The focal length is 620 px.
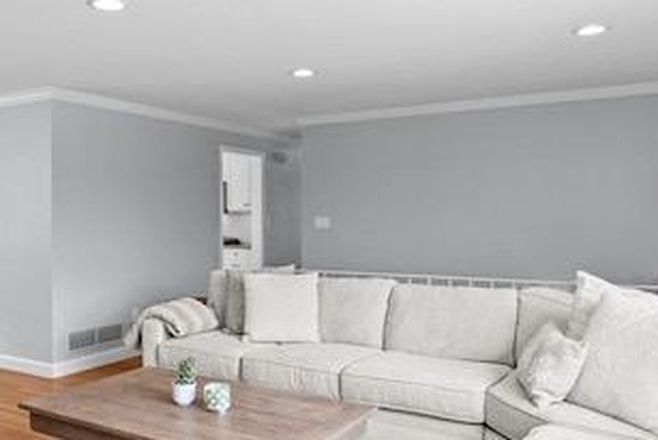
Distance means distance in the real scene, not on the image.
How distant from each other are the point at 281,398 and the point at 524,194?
3.52m

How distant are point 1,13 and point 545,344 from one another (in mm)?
3123

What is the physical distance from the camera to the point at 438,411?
314cm

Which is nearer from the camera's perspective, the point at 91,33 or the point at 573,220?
the point at 91,33

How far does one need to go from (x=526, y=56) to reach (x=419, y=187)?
1.98m

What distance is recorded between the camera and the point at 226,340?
399 centimetres

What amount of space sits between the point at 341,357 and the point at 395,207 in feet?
8.82

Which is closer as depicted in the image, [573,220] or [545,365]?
[545,365]

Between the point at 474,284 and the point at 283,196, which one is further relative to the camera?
the point at 283,196

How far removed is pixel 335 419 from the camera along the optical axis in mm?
2504

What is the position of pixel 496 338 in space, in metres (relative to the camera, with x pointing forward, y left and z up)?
(3.60, -0.93, -0.67)

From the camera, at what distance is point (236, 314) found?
4.27 meters

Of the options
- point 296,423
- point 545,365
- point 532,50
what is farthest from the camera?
point 532,50

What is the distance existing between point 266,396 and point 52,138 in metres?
3.16

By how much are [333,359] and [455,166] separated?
9.25 feet

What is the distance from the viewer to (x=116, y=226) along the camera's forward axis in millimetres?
5409

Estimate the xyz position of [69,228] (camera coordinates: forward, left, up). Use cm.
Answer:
(494, 216, -7)

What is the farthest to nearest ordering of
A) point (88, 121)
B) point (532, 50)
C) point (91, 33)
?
point (88, 121) > point (532, 50) > point (91, 33)

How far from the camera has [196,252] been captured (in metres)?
6.32

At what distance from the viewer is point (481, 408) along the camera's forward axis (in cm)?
307

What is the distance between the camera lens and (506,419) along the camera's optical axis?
2.90 m

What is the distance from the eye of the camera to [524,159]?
5.56m

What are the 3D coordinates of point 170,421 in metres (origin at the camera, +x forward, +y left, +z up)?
(2.40, 0.64, -0.80)
